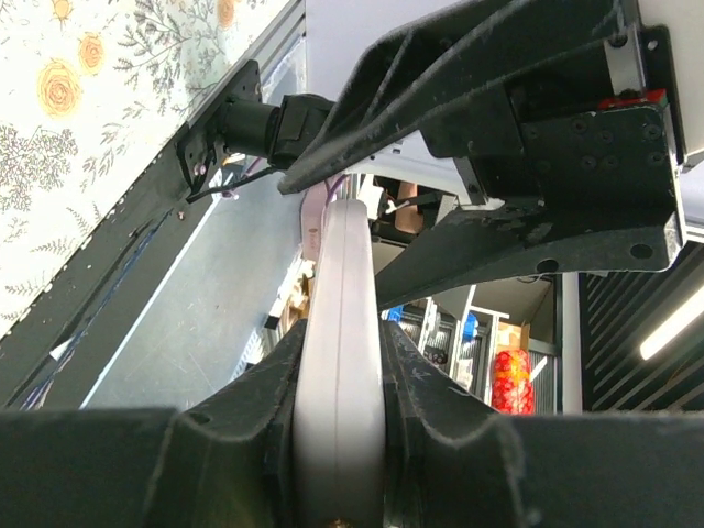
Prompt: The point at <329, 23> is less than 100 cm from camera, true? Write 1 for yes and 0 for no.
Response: 1

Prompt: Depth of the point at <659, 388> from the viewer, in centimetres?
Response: 339.8

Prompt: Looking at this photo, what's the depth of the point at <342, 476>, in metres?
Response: 0.078

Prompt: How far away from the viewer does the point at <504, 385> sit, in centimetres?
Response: 415.0

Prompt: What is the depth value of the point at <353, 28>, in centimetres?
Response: 76.9

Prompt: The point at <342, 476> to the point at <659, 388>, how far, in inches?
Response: 161.8

